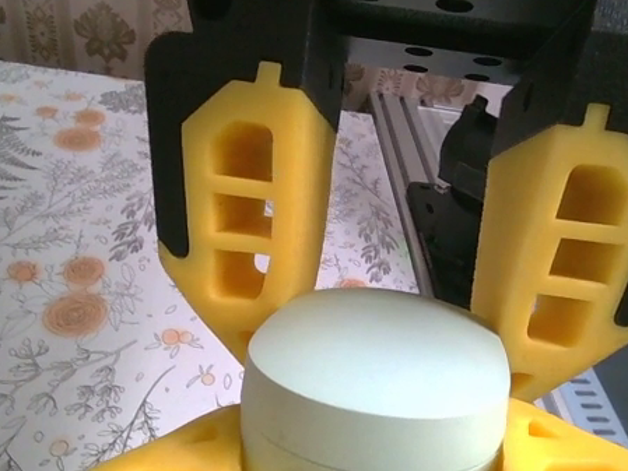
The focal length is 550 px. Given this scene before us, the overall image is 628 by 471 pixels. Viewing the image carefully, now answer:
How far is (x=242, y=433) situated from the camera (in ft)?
0.254

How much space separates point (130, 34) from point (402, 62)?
24.30 inches

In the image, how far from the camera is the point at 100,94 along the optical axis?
0.600m

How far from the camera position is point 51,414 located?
0.325 m

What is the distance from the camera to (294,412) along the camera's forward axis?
0.067 meters

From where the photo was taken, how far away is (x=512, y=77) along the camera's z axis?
127mm

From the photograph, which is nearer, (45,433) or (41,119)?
(45,433)

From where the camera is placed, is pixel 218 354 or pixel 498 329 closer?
pixel 498 329

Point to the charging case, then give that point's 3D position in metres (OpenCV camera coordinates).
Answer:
(376,425), at (0.007, 0.022, 0.064)

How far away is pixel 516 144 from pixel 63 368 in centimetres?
32.6

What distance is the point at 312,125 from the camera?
9.8 cm

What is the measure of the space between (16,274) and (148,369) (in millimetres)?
125

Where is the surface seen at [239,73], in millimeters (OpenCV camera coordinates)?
(-12, -26, 88)

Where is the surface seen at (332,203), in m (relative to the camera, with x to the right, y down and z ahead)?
(0.018, -0.031, 0.522)

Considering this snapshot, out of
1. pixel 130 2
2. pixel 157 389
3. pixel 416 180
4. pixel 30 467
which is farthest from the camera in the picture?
pixel 130 2

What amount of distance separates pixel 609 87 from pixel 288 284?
6.2 cm

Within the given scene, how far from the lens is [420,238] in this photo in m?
0.500

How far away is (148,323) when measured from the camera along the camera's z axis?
15.10 inches
